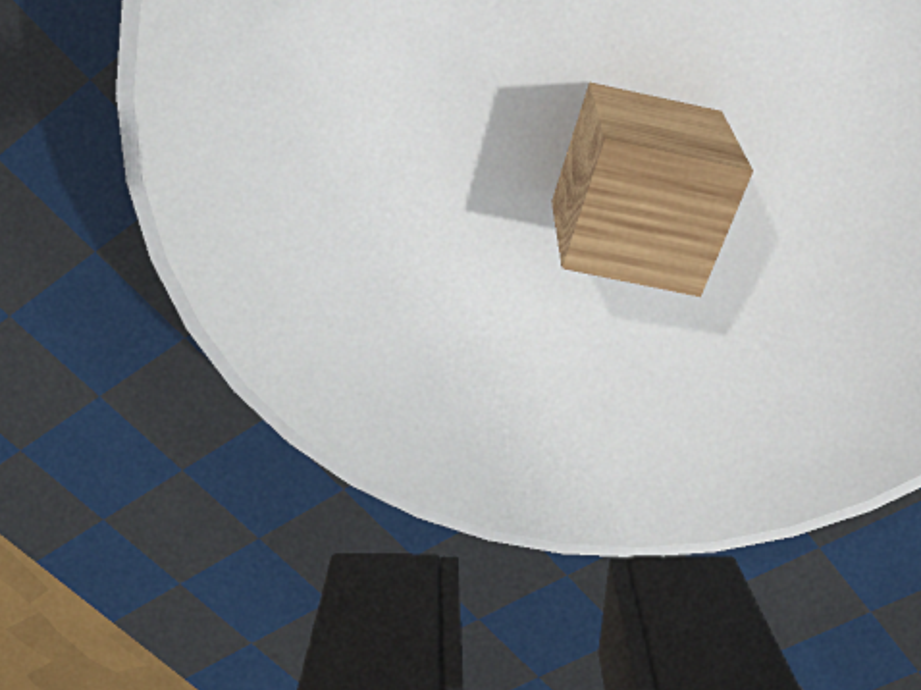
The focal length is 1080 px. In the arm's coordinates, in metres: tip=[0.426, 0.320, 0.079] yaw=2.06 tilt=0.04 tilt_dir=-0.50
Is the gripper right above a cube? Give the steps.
Cube: at (648, 189)
Spot straight below the gripper: (492, 57)
Error right in the image ≈ 0.028 m
Error up in the image ≈ -0.015 m
Image right, in the arm's axes = (cos(yaw), sin(yaw)) = (cos(2.06), sin(2.06)) = (-0.470, 0.883)
Image up, in the arm's axes = (-sin(yaw), cos(yaw)) = (-0.883, -0.470)
Move = error right * image right + error up * image up = 0.028 * (-0.470, 0.883) + (-0.015) * (-0.883, -0.470) = (0.000, 0.032) m
Target = tip + move = (0.426, 0.320) + (0.000, 0.032) = (0.426, 0.352) m
Length of the move = sqrt(0.000^2 + 0.032^2) = 0.032 m
Lined up (within 0.02 m)? 0.032 >= 0.02, so no
